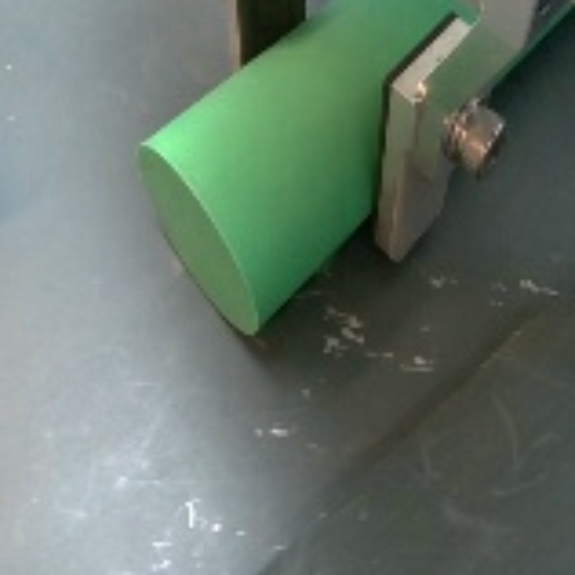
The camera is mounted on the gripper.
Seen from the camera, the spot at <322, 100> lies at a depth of 13 centimetres.
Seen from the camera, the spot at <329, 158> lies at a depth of 12 centimetres.
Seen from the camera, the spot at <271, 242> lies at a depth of 12 centimetres.
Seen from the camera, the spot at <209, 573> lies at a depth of 11 centimetres.
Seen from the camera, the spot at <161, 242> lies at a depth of 14 centimetres.
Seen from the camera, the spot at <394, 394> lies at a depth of 13 centimetres.
